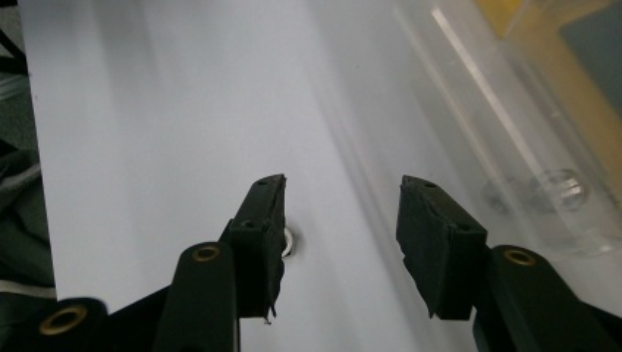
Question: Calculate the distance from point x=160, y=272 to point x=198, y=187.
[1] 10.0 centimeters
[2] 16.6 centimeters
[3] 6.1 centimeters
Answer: 3

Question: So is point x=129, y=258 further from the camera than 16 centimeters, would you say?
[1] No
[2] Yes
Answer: 2

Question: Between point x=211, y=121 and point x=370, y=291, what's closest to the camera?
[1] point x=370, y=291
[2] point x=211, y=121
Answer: 1

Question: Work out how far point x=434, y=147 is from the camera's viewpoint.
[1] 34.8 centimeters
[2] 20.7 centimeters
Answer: 2

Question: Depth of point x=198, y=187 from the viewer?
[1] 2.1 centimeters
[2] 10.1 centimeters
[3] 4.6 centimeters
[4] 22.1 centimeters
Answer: 4

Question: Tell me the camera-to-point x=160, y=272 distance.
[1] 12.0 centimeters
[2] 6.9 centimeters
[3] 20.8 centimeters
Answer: 3

